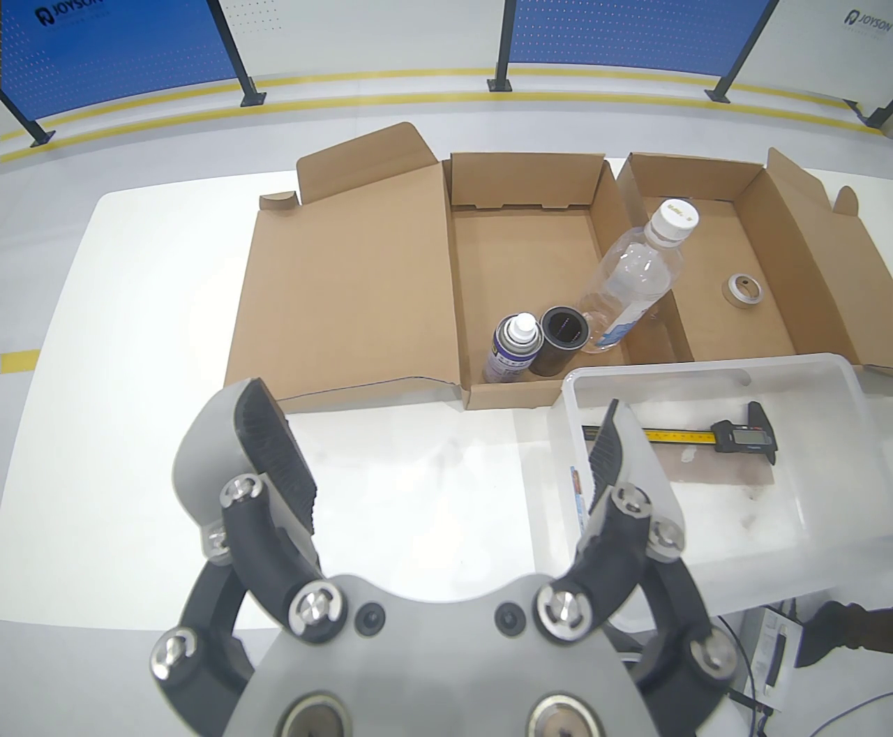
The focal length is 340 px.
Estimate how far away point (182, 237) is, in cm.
45.7
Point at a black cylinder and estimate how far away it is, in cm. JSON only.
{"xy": [566, 329], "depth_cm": 34.0}
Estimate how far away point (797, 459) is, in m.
0.35
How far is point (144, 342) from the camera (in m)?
0.40
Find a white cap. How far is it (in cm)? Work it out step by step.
Pixel: (674, 221)
Endpoints: (658, 238), (689, 203)
Size in pixels = sqrt((689 - 658)^2 + (238 - 203)^2) = 47 px
Physical size: about 3.5 cm
Distance from the camera = focal length * physical size / size in pixels = 340 * 3.5 / 47 = 25.3 cm
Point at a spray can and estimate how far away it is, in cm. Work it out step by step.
Pixel: (519, 336)
Endpoints: (492, 343), (535, 355)
Size in pixels = sqrt((535 - 492)^2 + (355 - 343)^2) = 45 px
Physical size: about 4.0 cm
Distance from the camera = focal length * physical size / size in pixels = 340 * 4.0 / 45 = 30.2 cm
